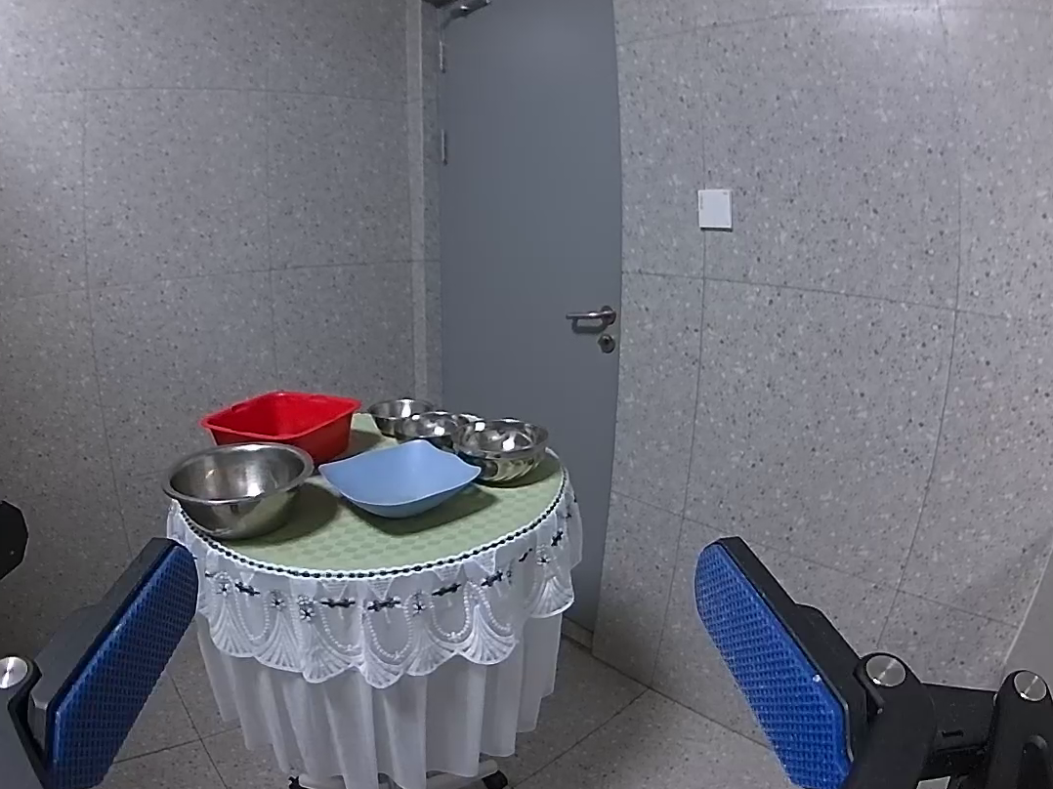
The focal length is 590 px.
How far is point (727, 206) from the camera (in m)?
1.22
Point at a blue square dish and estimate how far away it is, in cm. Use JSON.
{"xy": [400, 478], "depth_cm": 81.9}
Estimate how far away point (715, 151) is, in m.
1.21
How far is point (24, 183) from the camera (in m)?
1.37
